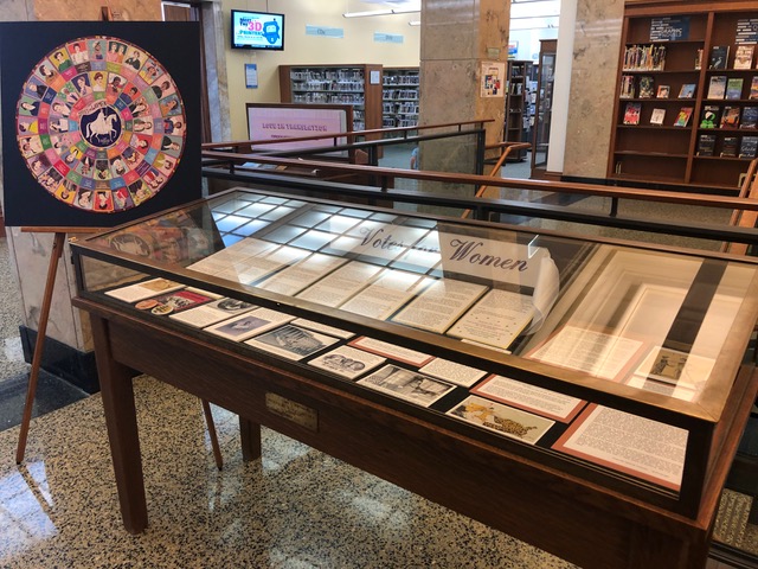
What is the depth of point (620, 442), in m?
1.072
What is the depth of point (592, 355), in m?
1.090
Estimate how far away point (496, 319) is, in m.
1.274
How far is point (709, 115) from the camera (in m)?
7.828
